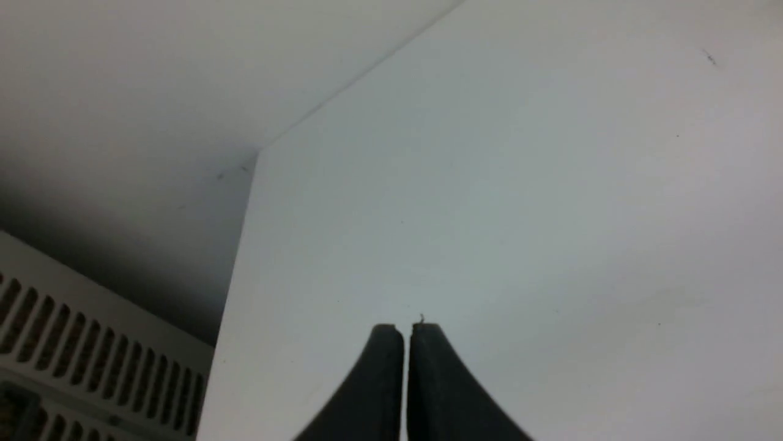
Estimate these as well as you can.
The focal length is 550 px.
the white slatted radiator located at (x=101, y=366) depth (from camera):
0.550 m
